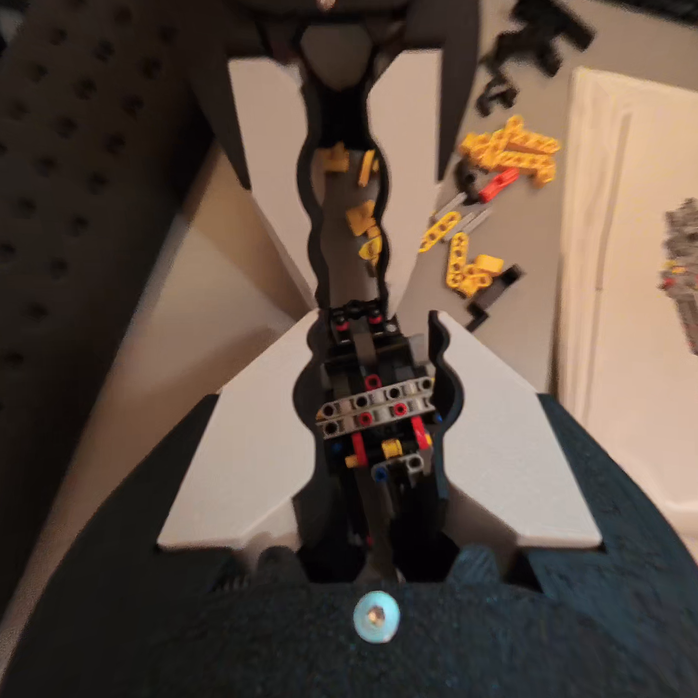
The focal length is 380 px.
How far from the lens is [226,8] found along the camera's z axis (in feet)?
0.406

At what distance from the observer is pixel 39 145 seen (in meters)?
0.194

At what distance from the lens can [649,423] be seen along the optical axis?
0.184 metres

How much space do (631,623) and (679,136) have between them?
29.6 cm

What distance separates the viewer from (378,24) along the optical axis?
122 millimetres

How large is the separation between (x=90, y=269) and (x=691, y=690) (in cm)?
22.8

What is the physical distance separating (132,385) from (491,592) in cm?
19.3

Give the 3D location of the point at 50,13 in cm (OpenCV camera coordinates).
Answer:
(-14.3, -16.3, 20.4)

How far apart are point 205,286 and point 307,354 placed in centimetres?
11.9

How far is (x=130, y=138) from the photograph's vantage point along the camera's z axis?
19.5 cm

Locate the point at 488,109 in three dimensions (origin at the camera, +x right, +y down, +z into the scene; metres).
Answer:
(0.083, -0.139, 0.217)

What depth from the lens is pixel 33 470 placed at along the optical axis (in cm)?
17.8

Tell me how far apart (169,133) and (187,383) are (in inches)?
4.85

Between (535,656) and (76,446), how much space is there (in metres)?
0.211

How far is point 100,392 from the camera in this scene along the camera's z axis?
0.196 metres

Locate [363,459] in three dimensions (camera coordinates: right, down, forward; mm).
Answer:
(8, 49, 167)

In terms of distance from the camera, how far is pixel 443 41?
123mm

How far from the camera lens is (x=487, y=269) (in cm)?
20.1
